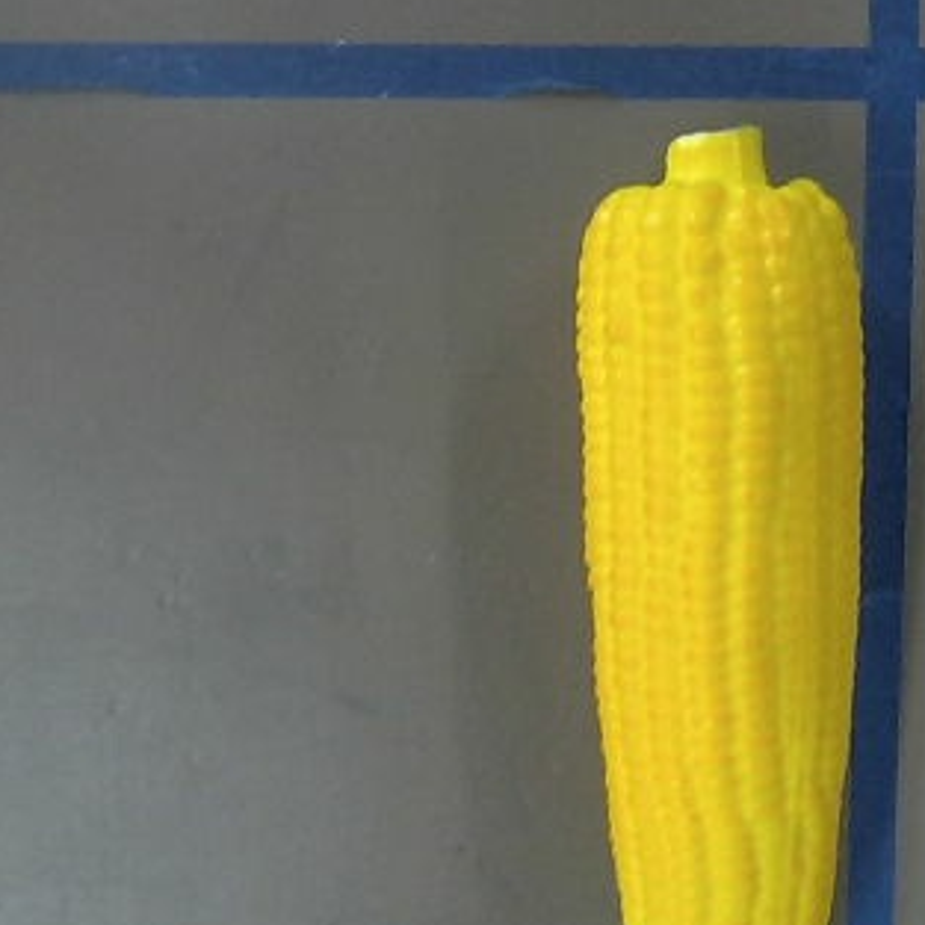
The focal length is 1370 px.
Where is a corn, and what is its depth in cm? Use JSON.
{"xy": [722, 323], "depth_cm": 22.9}
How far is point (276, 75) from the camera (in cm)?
26.0
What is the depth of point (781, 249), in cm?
22.9
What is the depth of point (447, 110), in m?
0.26
